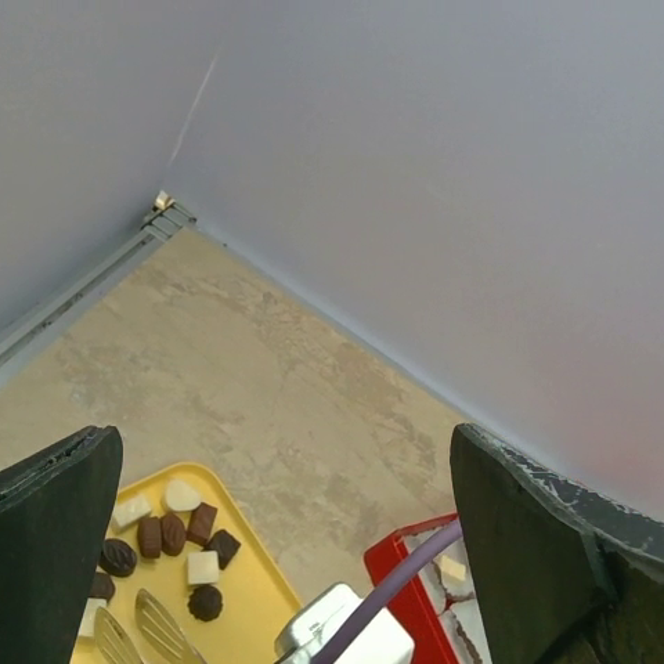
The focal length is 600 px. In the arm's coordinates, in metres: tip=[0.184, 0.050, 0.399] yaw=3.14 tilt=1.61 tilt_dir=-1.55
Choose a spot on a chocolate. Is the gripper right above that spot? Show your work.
Chocolate: pixel (201, 519)
Spot straight below the gripper: below the picture
Gap right in the picture ≈ 0.093 m
Gap up in the picture ≈ 0.176 m
Picture right, in the arm's axes = (cos(yaw), sin(yaw)) = (cos(3.14), sin(3.14)) = (-1.000, 0.002)
Picture up, in the arm's axes = (-sin(yaw), cos(yaw)) = (-0.002, -1.000)
Move = gap right × picture right + gap up × picture up = 0.093 × (-1.000, 0.002) + 0.176 × (-0.002, -1.000) = (-0.093, -0.176) m
New position = tip + move = (0.184, 0.050) + (-0.093, -0.176) = (0.091, -0.126) m
Length of the move = √((-0.093)² + (-0.176)²) = 0.199 m
Lined up (within 0.02 m)? 0.199 ≥ 0.02, so no
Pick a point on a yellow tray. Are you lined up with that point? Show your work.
Yellow tray: pixel (230, 635)
Spot straight below the gripper: below the picture
Gap right in the picture ≈ 0.137 m
Gap up in the picture ≈ 0.087 m
Picture right, in the arm's axes = (cos(yaw), sin(yaw)) = (cos(3.14), sin(3.14)) = (-1.000, 0.002)
Picture up, in the arm's axes = (-sin(yaw), cos(yaw)) = (-0.002, -1.000)
Move = gap right × picture right + gap up × picture up = 0.137 × (-1.000, 0.002) + 0.087 × (-0.002, -1.000) = (-0.137, -0.087) m
New position = tip + move = (0.184, 0.050) + (-0.137, -0.087) = (0.047, -0.037) m
Length of the move = √((-0.137)² + (-0.087)²) = 0.162 m
Lined up (within 0.02 m)? 0.162 ≥ 0.02, so no
